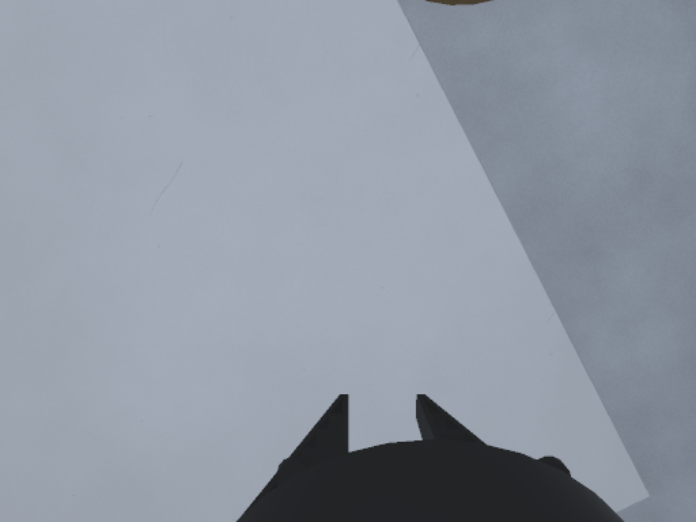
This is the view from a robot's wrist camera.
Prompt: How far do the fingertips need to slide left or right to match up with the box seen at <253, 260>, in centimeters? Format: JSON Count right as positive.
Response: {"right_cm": -3.9}

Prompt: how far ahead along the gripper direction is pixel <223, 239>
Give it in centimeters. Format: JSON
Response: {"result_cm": 1.6}

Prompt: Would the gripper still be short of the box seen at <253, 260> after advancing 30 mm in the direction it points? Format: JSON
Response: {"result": false}

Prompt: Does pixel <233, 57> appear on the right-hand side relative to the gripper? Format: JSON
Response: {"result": false}

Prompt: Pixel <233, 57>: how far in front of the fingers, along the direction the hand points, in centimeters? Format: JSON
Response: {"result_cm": 1.8}

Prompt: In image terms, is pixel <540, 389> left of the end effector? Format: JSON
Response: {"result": false}

